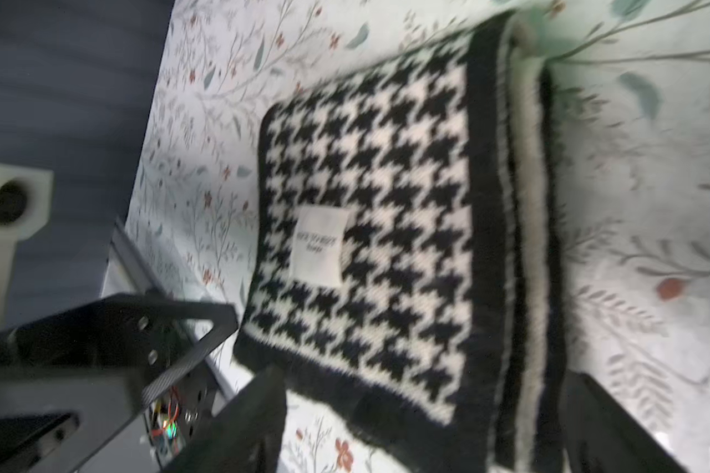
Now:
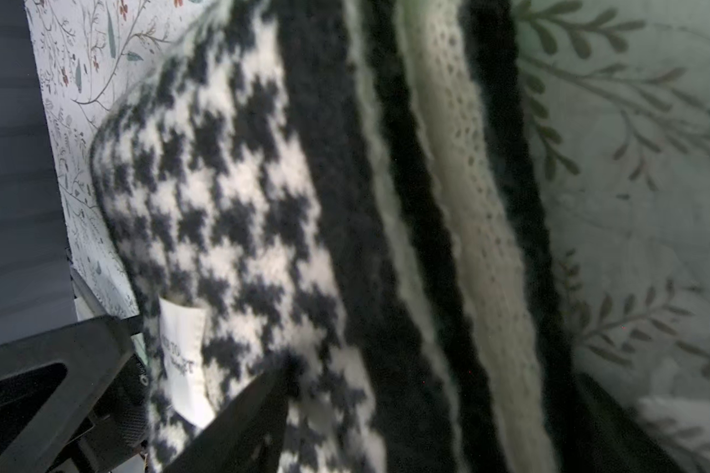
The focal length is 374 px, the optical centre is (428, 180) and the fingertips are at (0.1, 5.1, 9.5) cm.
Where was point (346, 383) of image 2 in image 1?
[451, 231]
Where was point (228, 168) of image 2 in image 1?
[410, 125]
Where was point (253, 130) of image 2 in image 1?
[436, 107]
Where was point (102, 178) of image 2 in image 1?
[279, 134]
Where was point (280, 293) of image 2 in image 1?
[420, 190]
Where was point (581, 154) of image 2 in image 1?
[574, 156]
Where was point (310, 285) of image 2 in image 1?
[445, 181]
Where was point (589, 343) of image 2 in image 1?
[567, 254]
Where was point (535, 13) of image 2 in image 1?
[561, 90]
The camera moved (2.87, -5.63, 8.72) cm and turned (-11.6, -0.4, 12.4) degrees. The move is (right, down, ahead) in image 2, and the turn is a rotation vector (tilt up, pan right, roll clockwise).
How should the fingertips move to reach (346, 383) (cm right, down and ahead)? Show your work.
Same point in image 1: (451, 231)
Lens distortion: small
Without the rotation = (451, 231) rotated by (11.6, 0.4, -12.4) degrees = (456, 149)
Disparity in y = 149 - 383 = -234 px
Pixels from centre = 149 - 180 = -31 px
Depth = (focal length * move down - pixels from centre * move ahead) / disparity = (374 * (-5.63) - (-31) * 8.72) / (-234) = (-2105.62 - (-270.32)) / (-234) = -1835.3 / (-234) = 7.8 cm
Right of the camera ~ -1.7 cm
Down from the camera ~ 4.0 cm
Offset = (right, down, depth) - fingertips = (-1.7, 4.0, 7.8) - (0.1, 5.1, 9.5) = (-1.8, -1.1, -1.7) cm
Between the fingers? maybe
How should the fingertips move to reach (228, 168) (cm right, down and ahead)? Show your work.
Same point in image 1: (410, 125)
Lens distortion: small
Without the rotation = (410, 125) rotated by (11.6, 0.4, -12.4) degrees = (391, 50)
Disparity in x = 391 - 228 = 163 px
Pixels from centre = 391 - 428 = -37 px
Depth = (focal length * move right - pixels from centre * move ahead) / disparity = (374 * 2.87 - (-37) * 8.72) / 163 = (1073.38 - (-322.64)) / 163 = 1396.02 / 163 = 8.6 cm
Right of the camera = (x - centre x) * depth / focal length = (228 - 428) * 8.6 / 374 = -4.6 cm
Down from the camera = (y - centre y) * depth / focal length = (168 - 180) * 8.6 / 374 = -0.3 cm
Offset = (right, down, depth) - fingertips = (-4.6, -0.3, 8.6) - (0.1, 5.1, 9.5) = (-4.7, -5.4, -0.9) cm
Between the fingers? no
